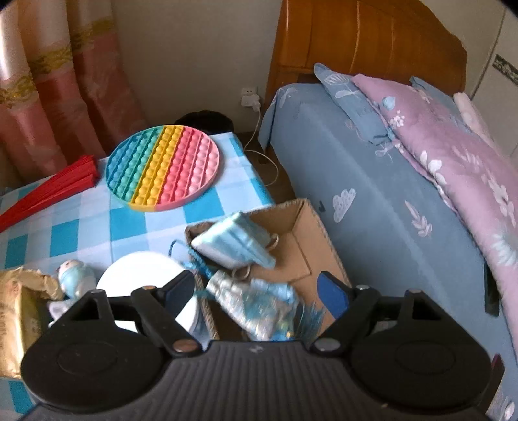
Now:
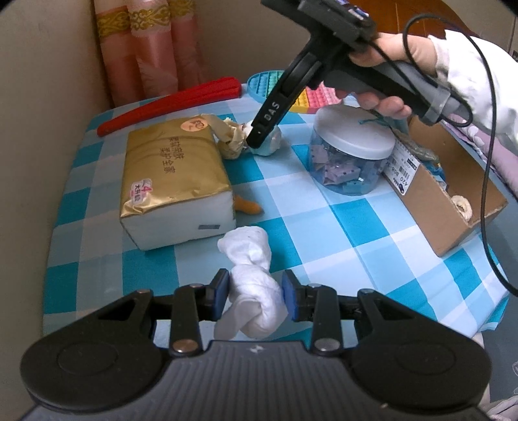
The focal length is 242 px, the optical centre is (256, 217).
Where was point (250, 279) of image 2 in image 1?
out of view
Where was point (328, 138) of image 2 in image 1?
hidden
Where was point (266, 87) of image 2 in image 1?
[124, 167]
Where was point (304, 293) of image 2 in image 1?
on the gripper
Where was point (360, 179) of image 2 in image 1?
hidden
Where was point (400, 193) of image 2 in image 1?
hidden
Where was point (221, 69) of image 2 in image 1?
[148, 90]
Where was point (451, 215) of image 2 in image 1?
out of view
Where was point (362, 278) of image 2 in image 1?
out of view
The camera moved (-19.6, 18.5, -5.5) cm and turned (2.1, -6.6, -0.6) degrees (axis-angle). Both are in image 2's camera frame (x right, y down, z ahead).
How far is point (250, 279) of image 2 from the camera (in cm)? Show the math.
In image 1: out of view, so can't triangulate
Estimated depth ~ 13.7 cm
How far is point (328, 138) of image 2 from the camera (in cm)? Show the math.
In image 1: hidden, so can't triangulate
Estimated depth ~ 23.5 cm
